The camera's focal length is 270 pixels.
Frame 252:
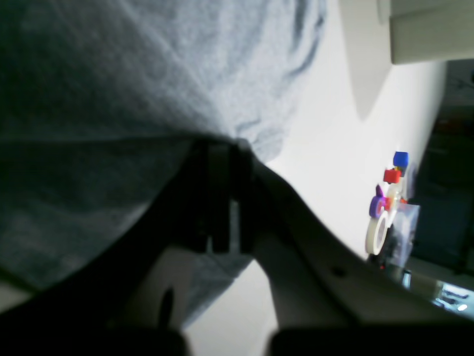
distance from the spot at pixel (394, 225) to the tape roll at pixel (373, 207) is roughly 21.0 centimeters
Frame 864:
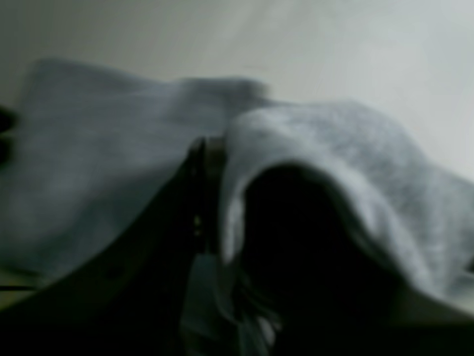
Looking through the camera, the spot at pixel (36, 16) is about 26.3 centimeters away.
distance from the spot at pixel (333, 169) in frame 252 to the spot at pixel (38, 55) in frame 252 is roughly 39.1 centimeters
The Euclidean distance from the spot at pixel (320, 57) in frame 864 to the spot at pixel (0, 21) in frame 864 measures 32.0 centimeters.
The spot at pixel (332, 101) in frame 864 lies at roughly 21.2 centimeters from the camera.
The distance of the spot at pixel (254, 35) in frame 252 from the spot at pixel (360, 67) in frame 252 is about 28.9 centimeters.
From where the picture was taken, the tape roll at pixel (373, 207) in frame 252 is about 65.5 centimeters away.
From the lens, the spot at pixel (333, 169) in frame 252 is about 42.1 centimeters away.
